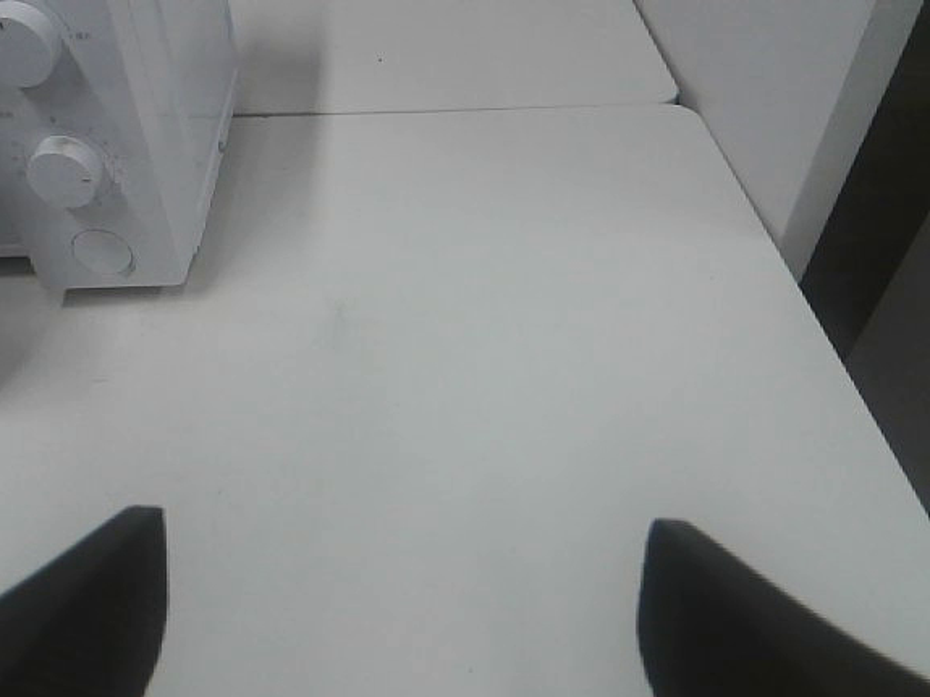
Which way is the round button near (65, 168) from the gripper, left or right? Answer in a sentence.

The round button near (65, 168) lies to the gripper's left.

According to the camera on the gripper, do we move up or down to point at the round button near (65, 168)? Answer in a sentence.

For the fingers to point right at the round button near (65, 168), the wrist-cam view says move up.

Along the gripper's pointing direction, how far is the fingertip plane from the round button near (65, 168)? Answer in a sentence.

The approach-axis offset between the TCP and the round button near (65, 168) is 0.354 meters.

